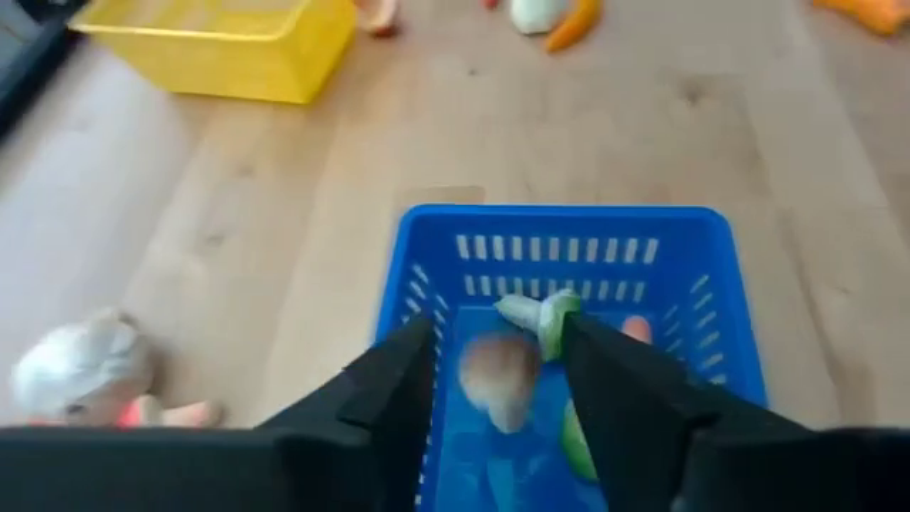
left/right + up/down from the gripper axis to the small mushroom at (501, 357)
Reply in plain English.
The sideways and vertical offset from the gripper's axis to the small mushroom at (501, 357) is 0.3 centimetres to the right and 2.3 centimetres down.
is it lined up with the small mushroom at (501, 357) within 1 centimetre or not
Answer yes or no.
no
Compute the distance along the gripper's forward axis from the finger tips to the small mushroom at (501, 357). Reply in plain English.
The along-axis distance from the fingertips to the small mushroom at (501, 357) works out to 3.0 centimetres.
